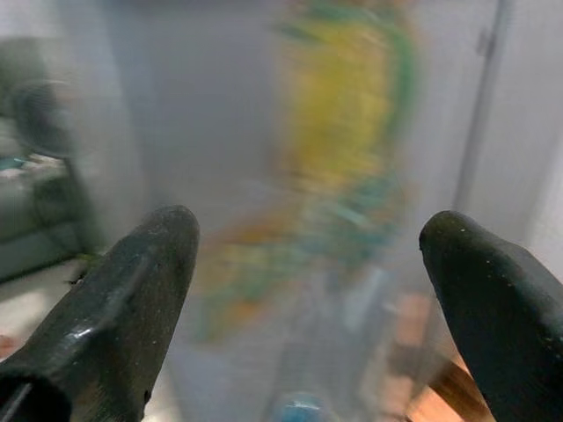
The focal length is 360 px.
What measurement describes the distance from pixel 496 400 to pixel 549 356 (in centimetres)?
2.0

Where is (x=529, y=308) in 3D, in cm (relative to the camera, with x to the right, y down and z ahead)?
(4.2, 1.7, 6.1)

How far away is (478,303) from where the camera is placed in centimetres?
7.6

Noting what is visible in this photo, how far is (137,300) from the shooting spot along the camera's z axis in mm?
64

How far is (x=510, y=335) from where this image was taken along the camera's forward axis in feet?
0.214

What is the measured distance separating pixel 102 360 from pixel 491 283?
72 millimetres

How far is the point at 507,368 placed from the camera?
0.068 m

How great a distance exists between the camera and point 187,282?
0.304ft

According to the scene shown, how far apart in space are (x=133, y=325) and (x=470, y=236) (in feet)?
0.240

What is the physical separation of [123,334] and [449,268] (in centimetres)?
7.3

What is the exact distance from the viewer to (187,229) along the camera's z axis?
91 mm

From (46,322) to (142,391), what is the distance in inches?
0.97

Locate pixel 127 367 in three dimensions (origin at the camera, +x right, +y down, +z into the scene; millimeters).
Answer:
(-27, 28, 63)

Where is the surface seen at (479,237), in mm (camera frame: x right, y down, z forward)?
(44, 7, 79)

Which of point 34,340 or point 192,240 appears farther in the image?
point 192,240

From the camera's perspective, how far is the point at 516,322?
0.208 ft

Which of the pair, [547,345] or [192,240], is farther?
[192,240]

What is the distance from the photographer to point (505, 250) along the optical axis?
72mm

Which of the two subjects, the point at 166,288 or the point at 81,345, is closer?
the point at 81,345

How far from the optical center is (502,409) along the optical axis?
68 mm

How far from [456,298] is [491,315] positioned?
13mm
